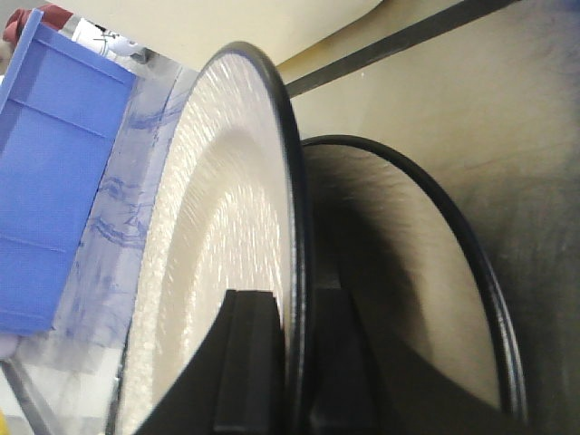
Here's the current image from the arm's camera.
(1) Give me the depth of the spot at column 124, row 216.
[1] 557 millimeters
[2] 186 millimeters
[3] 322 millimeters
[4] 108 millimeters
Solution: 1
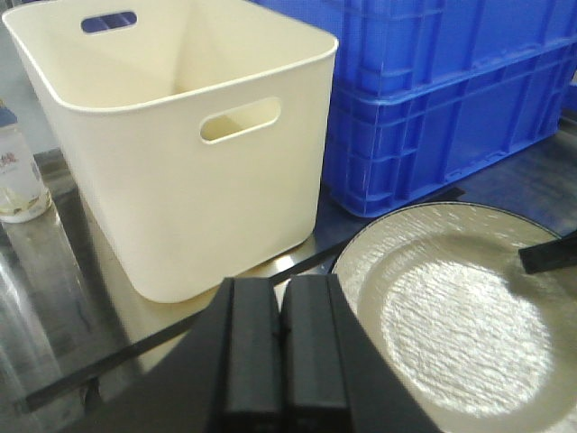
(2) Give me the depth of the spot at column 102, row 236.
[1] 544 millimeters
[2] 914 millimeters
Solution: 1
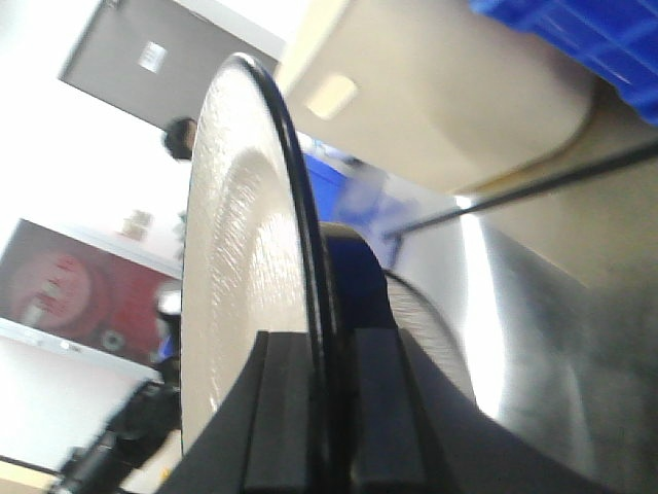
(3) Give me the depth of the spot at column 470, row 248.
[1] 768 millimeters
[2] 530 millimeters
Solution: 2
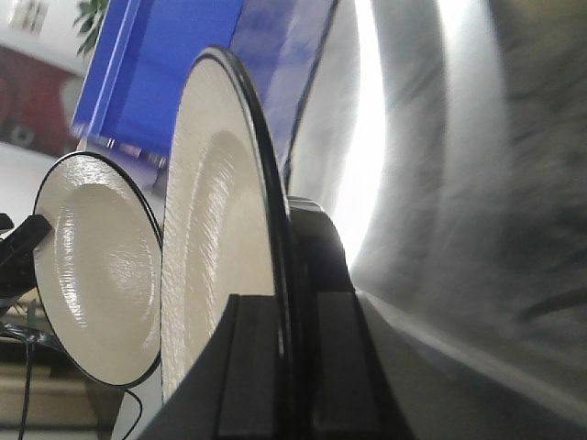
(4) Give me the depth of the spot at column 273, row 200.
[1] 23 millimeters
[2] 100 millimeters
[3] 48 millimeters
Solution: 2
